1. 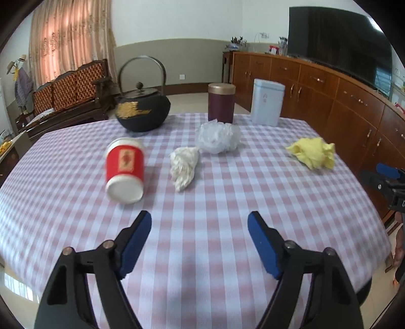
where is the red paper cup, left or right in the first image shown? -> left
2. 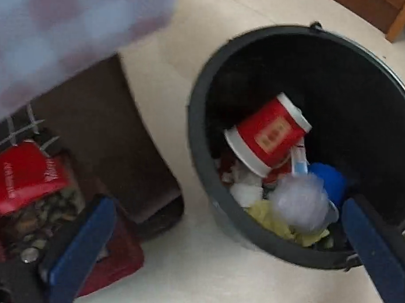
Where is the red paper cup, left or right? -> right
